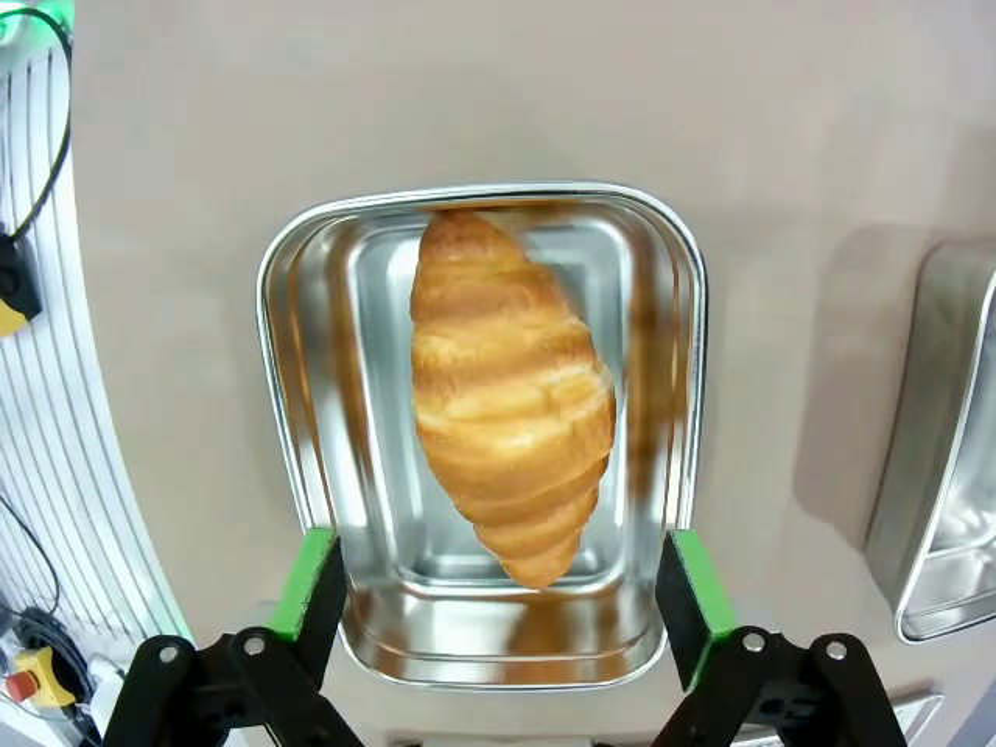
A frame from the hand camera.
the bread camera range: 7 inches.
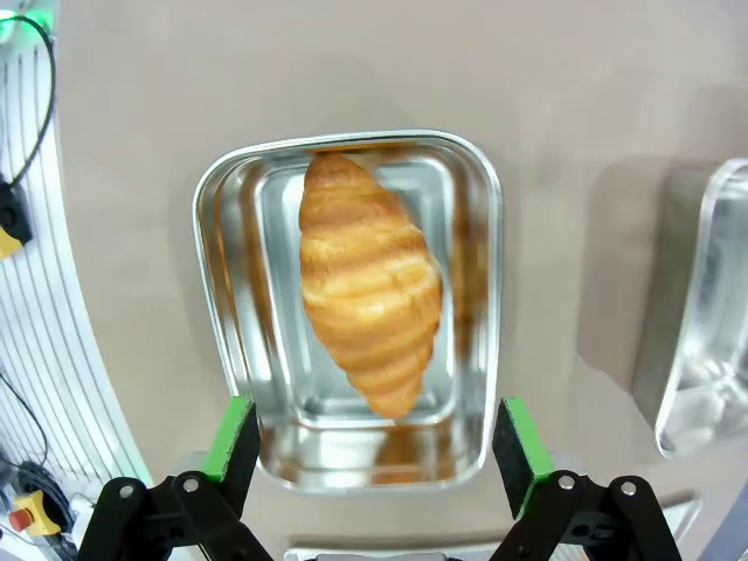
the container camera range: 7 inches.
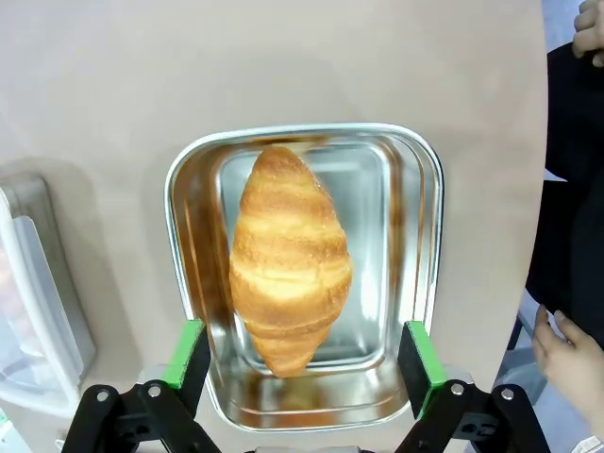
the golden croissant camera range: 6 inches.
